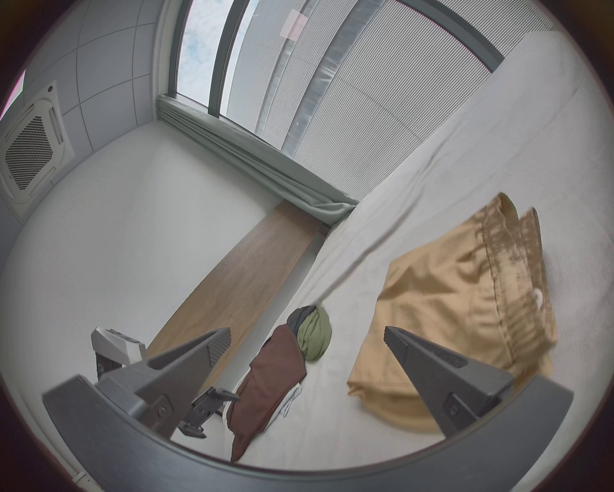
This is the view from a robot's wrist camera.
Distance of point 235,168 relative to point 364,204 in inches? 45.2
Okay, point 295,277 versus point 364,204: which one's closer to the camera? point 364,204
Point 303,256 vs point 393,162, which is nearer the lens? point 393,162
